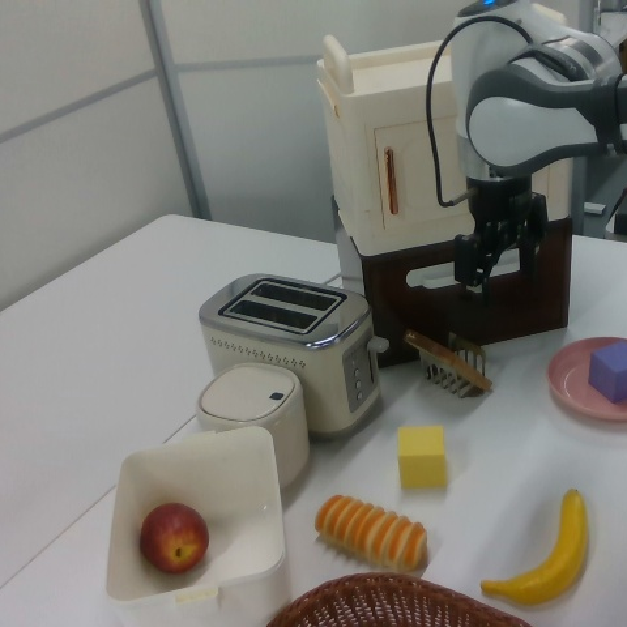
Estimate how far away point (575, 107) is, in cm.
67.7
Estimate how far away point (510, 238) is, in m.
0.954
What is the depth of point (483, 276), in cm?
94.2
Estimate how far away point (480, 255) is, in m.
0.948
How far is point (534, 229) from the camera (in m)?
1.005
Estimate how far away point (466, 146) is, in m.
0.868
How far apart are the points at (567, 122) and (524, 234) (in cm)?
28.4
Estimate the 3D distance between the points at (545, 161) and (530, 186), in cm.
18.6
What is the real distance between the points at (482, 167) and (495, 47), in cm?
13.1
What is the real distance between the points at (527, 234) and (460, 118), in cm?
17.9
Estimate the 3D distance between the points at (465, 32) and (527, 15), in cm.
6.2
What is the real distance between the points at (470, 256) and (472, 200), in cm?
6.5
